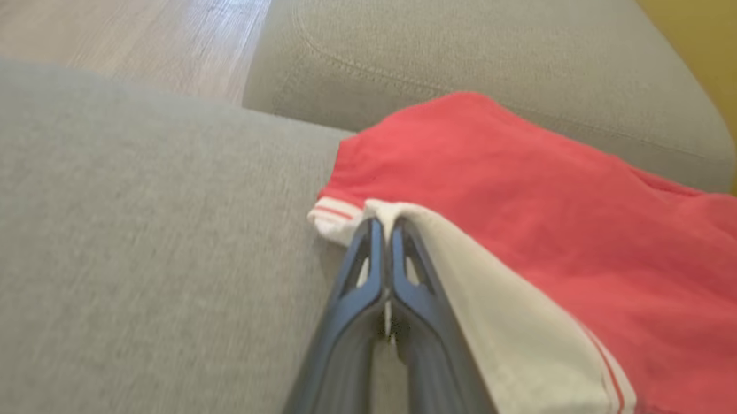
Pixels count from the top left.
the garment seen at [571, 209] camera depth	8.7 in
closer to viewer point [262, 392] vs point [465, 172]	Point [262, 392]
nearer of point [371, 121] and point [190, 332]	Point [190, 332]
